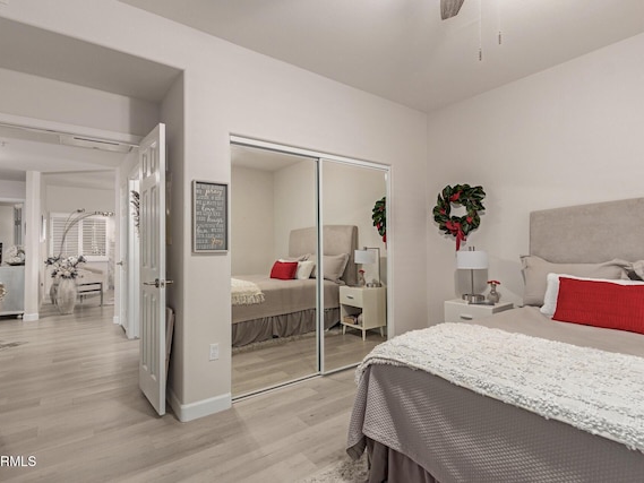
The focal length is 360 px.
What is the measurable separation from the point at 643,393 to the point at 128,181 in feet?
17.4

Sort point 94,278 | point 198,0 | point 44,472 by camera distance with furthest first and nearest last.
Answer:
point 94,278, point 198,0, point 44,472

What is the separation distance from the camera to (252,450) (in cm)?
209

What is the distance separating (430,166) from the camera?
13.7 feet

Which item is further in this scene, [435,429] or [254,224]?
[254,224]

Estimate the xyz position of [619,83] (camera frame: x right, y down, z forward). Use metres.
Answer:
(2.33, -1.24, 2.82)

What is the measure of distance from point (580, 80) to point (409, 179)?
1680 millimetres

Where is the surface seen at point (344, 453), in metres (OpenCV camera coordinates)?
(0.13, 1.23, 2.07)

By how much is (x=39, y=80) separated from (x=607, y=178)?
4.41m

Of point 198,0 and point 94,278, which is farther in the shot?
point 94,278

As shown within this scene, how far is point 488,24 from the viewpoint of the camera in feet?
8.31

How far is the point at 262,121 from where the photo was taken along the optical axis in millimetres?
2858

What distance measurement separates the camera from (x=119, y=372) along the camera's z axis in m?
3.39

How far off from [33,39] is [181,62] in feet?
2.74

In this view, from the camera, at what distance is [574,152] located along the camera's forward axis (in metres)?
3.06

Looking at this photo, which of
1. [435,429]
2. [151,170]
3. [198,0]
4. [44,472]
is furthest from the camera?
[151,170]

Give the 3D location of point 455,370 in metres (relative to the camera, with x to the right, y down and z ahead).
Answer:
(0.55, 0.53, 1.47)

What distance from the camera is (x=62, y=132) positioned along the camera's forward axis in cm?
261

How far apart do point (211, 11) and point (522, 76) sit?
278 centimetres

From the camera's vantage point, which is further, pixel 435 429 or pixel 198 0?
pixel 198 0

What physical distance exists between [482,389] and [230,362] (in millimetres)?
1901

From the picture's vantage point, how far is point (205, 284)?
8.42 feet

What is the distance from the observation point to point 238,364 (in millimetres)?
2937
